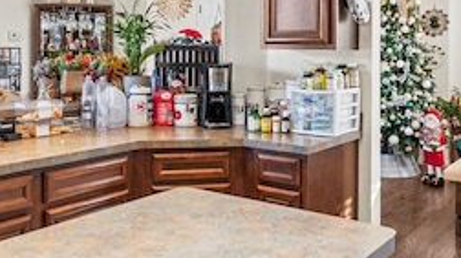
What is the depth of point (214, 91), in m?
3.33
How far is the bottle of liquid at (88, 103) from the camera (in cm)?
329.1
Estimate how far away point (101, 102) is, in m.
3.23
